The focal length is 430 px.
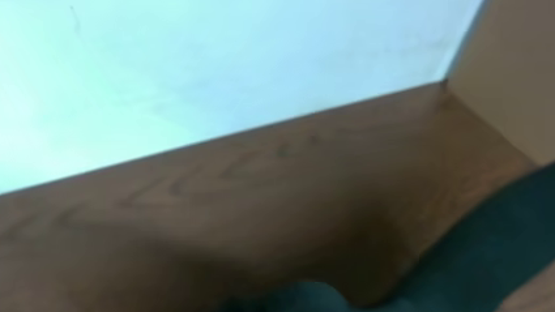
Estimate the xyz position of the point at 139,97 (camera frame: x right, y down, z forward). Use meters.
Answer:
(-0.245, -0.103, 0.744)

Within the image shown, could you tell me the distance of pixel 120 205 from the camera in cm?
75.0

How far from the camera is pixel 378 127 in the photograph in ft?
3.33

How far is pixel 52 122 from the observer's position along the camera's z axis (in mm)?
689

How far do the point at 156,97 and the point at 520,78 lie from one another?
80.7cm

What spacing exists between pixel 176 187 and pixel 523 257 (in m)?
0.59

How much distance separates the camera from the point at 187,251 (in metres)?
0.70

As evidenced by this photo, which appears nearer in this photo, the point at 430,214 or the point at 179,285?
the point at 179,285

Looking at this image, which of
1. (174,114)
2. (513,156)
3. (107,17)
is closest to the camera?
(107,17)

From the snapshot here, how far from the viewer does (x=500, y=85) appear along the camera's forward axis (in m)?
1.04

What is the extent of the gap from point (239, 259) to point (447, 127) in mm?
636

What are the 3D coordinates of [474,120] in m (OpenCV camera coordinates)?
(0.489, -0.086, 1.088)

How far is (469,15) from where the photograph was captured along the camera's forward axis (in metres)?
1.06

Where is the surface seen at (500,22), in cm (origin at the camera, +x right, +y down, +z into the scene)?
(50.8, -30.3, 101.2)

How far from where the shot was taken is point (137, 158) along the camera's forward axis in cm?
83.7

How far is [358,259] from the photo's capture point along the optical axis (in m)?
0.74

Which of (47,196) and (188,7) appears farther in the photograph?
(47,196)

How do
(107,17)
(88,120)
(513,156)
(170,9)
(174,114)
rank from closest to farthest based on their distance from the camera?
(107,17) → (170,9) → (88,120) → (174,114) → (513,156)

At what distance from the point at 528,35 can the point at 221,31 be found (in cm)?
67.8

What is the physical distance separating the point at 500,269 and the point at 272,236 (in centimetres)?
44.3

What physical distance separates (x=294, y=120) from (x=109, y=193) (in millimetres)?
442

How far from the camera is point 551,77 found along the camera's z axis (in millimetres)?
935

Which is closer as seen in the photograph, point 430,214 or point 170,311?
point 170,311
